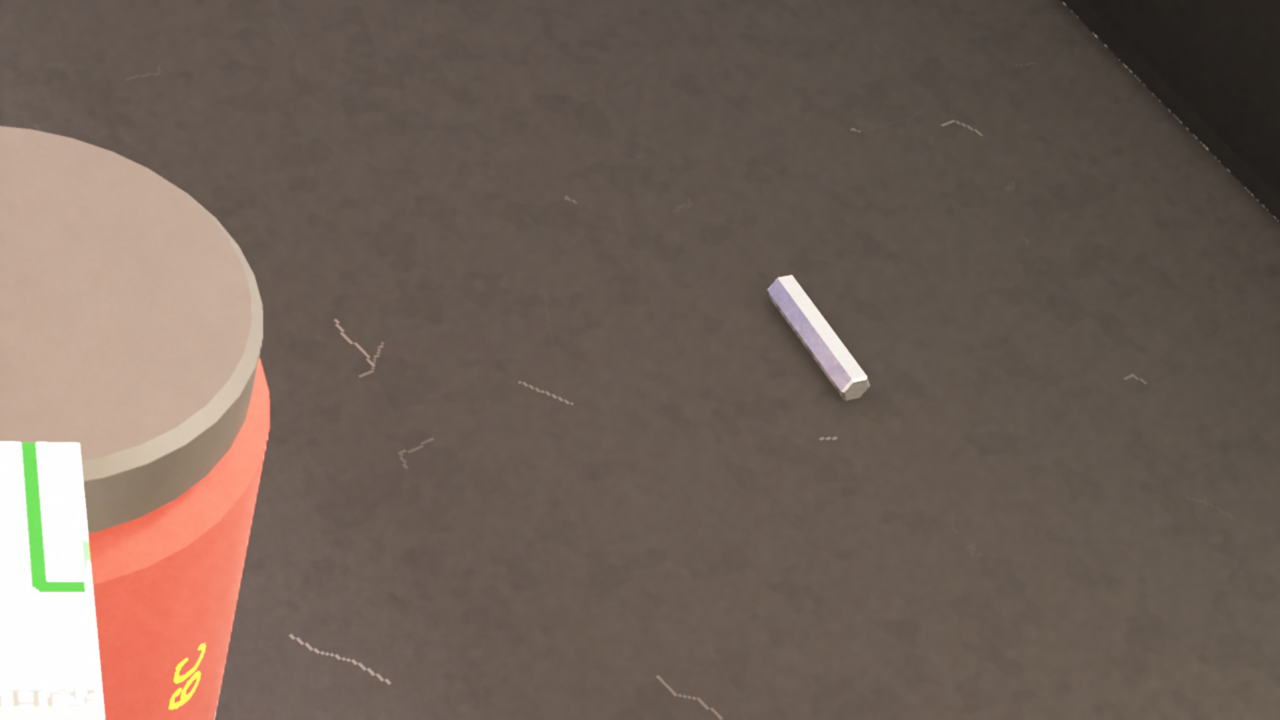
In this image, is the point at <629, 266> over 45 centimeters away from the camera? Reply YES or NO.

YES

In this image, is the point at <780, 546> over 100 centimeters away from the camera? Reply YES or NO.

NO

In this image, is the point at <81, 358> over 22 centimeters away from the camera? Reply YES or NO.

YES

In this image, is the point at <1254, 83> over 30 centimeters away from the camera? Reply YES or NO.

YES

